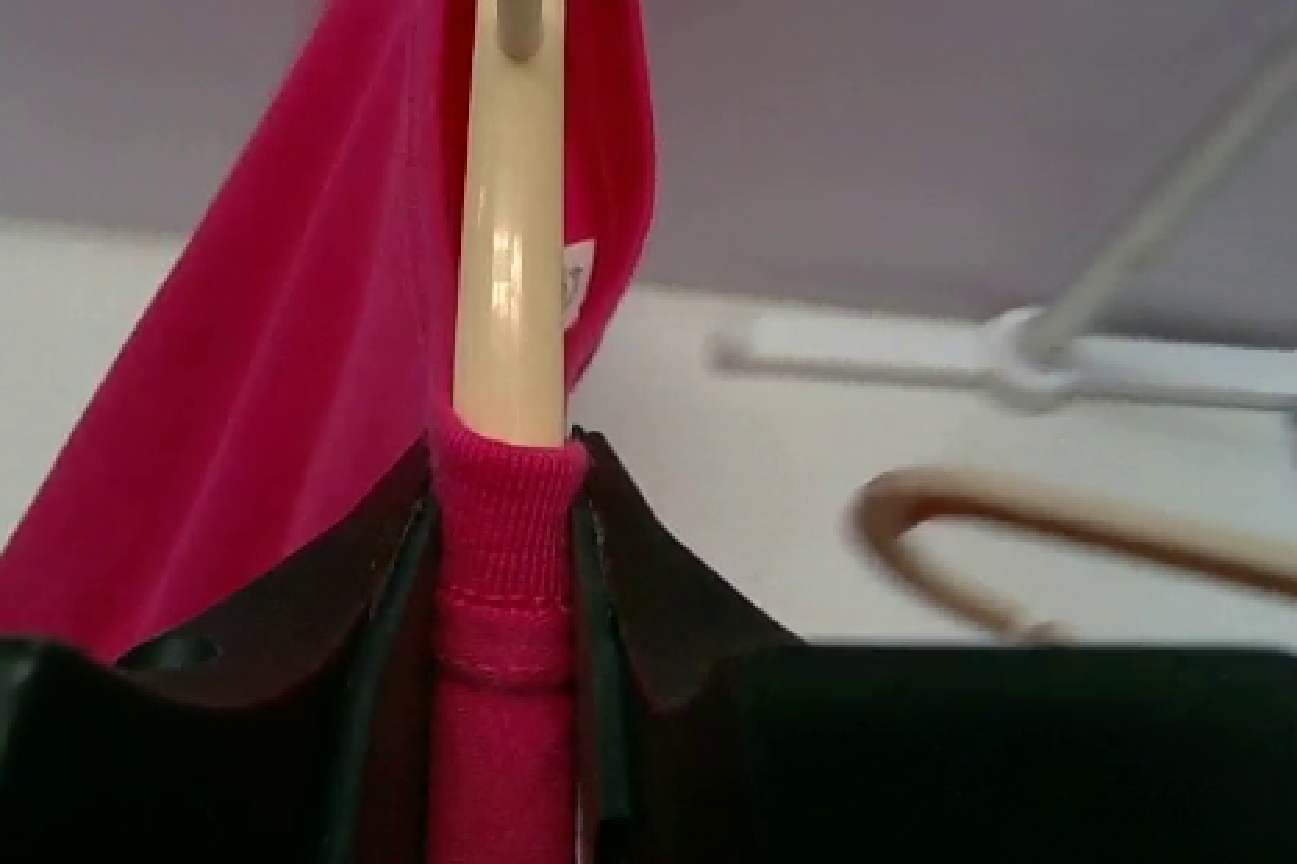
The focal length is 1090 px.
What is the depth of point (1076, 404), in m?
0.644
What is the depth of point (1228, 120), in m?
0.459
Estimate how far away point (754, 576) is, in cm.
58.1
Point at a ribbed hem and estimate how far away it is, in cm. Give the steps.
Position in the image: (501, 493)
Endpoints: (490, 602), (509, 445)
Apparent size = √((509 - 490)² + (602 - 445)²) = 158 px
True size ≈ 1.6 cm
Distance = focal length × true size / apparent size = 1090 × 1.6 / 158 = 11.0 cm
